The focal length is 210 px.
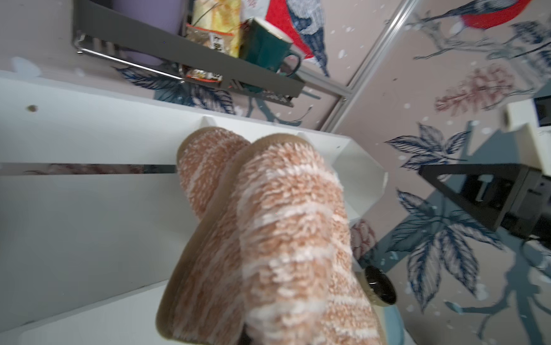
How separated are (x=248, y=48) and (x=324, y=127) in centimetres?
60.6

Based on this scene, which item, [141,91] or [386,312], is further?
[386,312]

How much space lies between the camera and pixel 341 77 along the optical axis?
30.88 inches

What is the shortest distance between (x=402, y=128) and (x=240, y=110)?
0.548m

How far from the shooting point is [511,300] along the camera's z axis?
1.790 feet

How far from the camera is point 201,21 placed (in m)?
0.328

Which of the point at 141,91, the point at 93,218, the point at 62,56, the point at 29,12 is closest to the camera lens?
the point at 93,218

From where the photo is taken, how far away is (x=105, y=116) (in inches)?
8.03

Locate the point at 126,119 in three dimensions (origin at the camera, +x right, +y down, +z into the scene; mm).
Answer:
(-153, -51, 216)

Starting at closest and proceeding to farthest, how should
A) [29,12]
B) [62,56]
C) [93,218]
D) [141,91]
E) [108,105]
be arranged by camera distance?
[108,105]
[93,218]
[29,12]
[62,56]
[141,91]

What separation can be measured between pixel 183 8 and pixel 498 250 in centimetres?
85.7

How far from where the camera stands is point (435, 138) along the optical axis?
651mm

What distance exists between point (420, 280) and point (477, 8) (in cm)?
76.5

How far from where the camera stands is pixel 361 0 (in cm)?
61.1

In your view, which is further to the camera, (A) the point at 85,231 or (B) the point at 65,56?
(B) the point at 65,56

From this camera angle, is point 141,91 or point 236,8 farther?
point 141,91

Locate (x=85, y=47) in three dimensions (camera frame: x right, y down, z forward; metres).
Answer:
(-0.230, -0.142, 0.250)

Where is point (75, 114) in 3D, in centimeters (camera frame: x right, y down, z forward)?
(-18.2, -5.0, 19.1)

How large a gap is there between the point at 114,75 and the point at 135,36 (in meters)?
0.228

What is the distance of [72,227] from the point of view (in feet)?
0.704

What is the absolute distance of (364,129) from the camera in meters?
0.816

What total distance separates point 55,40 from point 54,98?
0.305 m

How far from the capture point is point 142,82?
1.522ft
